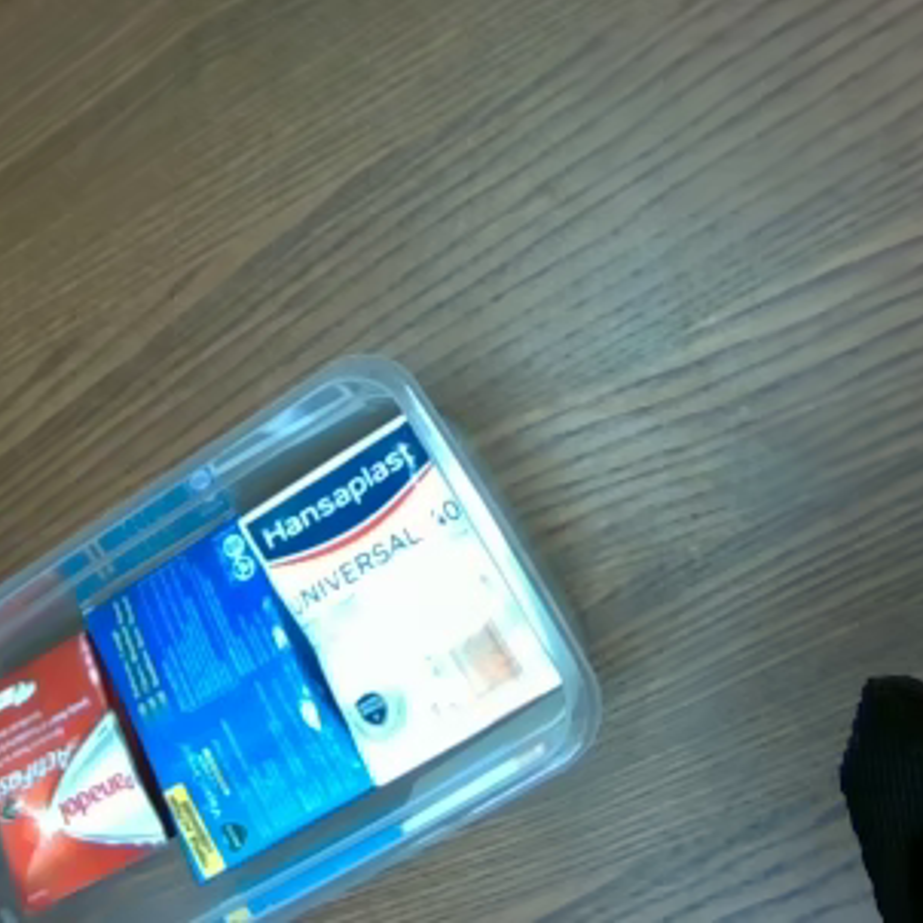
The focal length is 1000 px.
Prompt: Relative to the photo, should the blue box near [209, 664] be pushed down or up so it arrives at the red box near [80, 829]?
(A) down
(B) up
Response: A

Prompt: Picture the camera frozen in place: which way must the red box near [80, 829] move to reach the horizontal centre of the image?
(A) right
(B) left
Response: A

